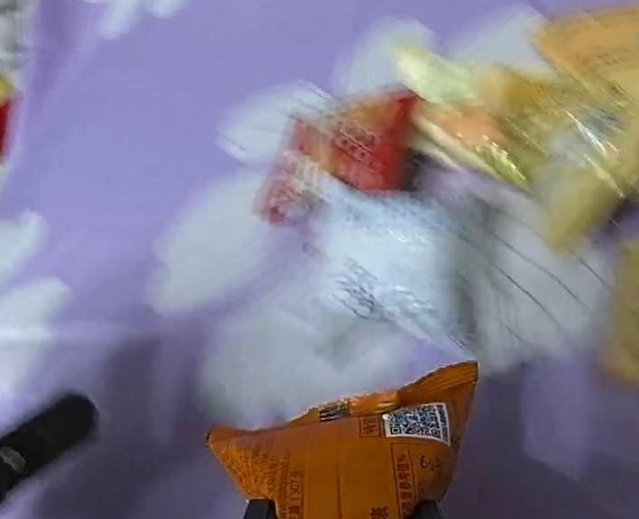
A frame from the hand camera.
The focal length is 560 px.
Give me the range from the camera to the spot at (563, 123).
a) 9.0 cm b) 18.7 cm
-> b
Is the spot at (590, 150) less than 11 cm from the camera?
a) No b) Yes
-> a
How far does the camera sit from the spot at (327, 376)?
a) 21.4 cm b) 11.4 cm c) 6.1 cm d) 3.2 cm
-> a
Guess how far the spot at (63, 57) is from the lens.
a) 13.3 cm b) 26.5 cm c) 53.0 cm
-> c
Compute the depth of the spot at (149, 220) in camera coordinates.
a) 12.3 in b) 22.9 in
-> a
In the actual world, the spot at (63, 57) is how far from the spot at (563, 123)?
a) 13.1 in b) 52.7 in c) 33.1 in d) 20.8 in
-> d
